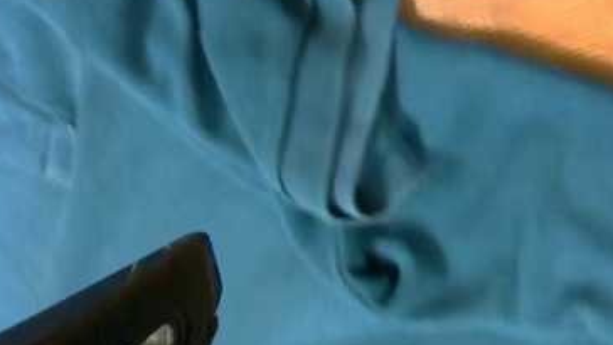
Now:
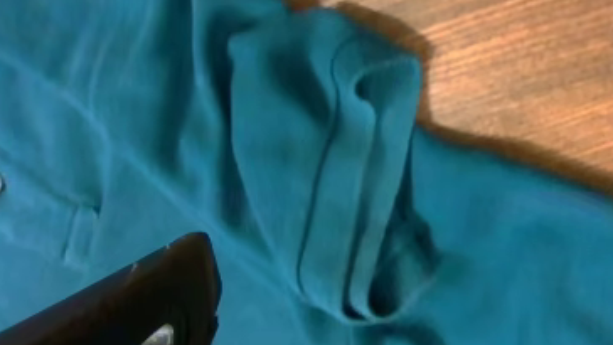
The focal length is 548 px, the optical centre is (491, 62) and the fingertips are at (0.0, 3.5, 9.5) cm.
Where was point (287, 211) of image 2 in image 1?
[264, 110]
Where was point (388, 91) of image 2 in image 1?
out of view
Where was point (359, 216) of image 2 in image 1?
[342, 114]
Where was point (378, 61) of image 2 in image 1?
out of view
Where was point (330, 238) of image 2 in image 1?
[312, 138]
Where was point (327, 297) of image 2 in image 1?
[311, 197]
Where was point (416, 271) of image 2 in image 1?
[405, 171]
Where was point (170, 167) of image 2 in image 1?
[139, 69]
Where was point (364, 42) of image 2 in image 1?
out of view
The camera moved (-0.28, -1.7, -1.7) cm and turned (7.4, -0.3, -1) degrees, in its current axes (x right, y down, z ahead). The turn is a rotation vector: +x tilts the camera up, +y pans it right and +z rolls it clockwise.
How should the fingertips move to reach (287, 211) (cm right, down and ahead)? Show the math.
Match in image 1: (264, 110)
Lens distortion: small
Without the rotation = (264, 110) rotated by (-7.4, 0.3, 1) degrees = (262, 178)
Shift in y = 178 − 211 = -33 px
Pixels from centre = 178 − 62 = 116 px
Depth = (focal length × move down − pixels from centre × move ahead) / shift = (548 × (-1.7) − 116 × (-1.7)) / (-33) = (-931.6 − (-197.2)) / (-33) = -734.4 / (-33) = 22.3 cm
Right of the camera = (x − centre x) × depth / focal length = (287 − 491) × 22.3 / 548 = -8.3 cm
Down from the camera = (y − centre y) × depth / focal length = (211 − 62) × 22.3 / 548 = 6.1 cm
Offset = (right, down, depth) − fingertips = (-8.3, 6.1, 22.3) − (0.0, 3.5, 9.5) = (-8.3, 2.6, 12.8) cm
Would the fingertips close on that exact spot? no
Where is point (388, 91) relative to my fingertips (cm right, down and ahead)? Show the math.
Match in image 1: out of view, so can't triangulate
Depth ≈ 22.8 cm
Right of the camera = (x − centre x) × depth / focal length = (388 − 491) × 22.8 / 548 = -4.3 cm
Down from the camera = (y − centre y) × depth / focal length = (91 − 62) × 22.8 / 548 = 1.2 cm
Offset = (right, down, depth) − fingertips = (-4.3, 1.2, 22.8) − (0.0, 3.5, 9.5) = (-4.3, -2.3, 13.3) cm
Would the fingertips close on that exact spot? no
